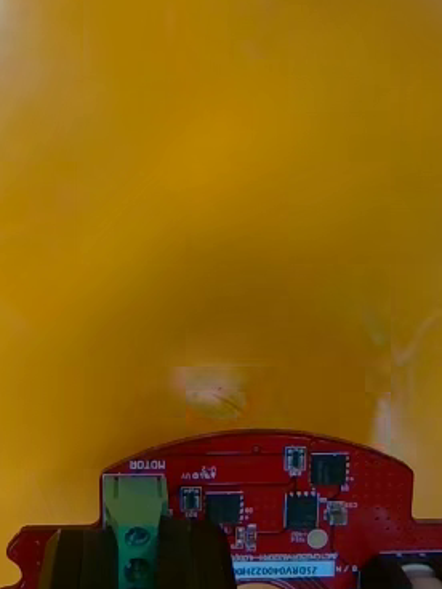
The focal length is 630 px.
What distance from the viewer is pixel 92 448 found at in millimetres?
142

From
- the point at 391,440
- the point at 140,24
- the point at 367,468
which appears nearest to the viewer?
the point at 140,24

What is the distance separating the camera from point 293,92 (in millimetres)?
110

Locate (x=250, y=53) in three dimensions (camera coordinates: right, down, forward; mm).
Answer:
(5, -41, 107)

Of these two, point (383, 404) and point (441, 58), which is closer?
point (441, 58)

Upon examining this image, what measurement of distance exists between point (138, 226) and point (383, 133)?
4.8 cm

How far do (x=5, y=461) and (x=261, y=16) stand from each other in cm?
10.8

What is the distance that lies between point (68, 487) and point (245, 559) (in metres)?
0.045

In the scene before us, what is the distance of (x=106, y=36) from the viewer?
10.2 centimetres

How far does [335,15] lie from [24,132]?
0.057 metres

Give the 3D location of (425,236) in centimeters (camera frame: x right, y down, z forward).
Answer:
(3.9, -1.2, 12.7)

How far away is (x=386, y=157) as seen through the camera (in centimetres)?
11.8

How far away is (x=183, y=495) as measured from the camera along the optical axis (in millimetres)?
122

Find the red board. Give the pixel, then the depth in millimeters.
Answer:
[311,504], 125 millimeters

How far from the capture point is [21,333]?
12.6 cm

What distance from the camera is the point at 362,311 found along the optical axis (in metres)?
0.133

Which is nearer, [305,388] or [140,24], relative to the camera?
[140,24]

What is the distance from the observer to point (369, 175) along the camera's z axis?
11.9 cm
